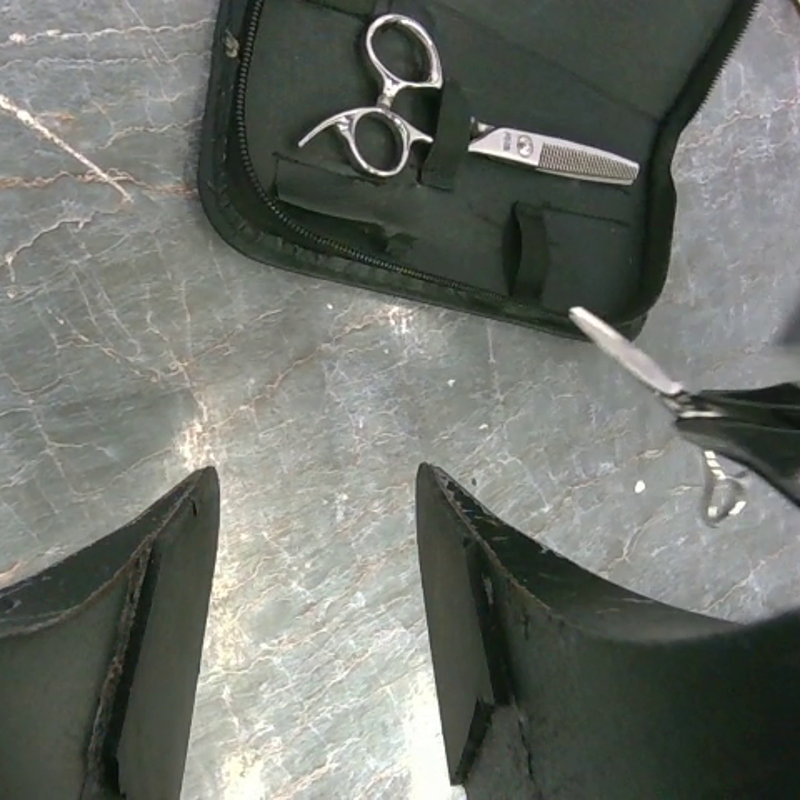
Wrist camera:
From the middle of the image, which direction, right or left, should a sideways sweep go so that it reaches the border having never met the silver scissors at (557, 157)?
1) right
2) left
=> 2) left
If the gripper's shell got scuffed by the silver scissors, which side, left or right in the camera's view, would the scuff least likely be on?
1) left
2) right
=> 1) left
